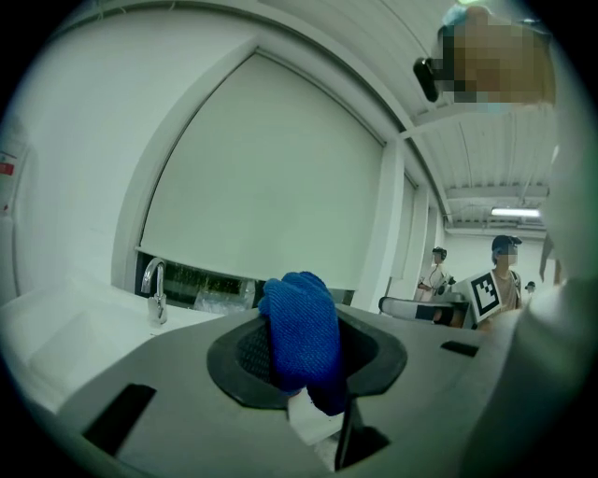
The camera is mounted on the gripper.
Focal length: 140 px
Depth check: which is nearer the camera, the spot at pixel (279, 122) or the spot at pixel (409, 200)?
The spot at pixel (279, 122)
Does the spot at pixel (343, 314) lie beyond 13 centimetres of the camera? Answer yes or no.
No
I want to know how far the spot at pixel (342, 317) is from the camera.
8.3 centimetres
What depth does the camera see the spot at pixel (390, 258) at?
116.1 centimetres
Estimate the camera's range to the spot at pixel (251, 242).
71.8 centimetres
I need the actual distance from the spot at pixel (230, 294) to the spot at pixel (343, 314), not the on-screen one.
99.3 centimetres
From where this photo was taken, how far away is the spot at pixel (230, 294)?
86.9 centimetres
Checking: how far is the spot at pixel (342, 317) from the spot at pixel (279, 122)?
105.7 centimetres
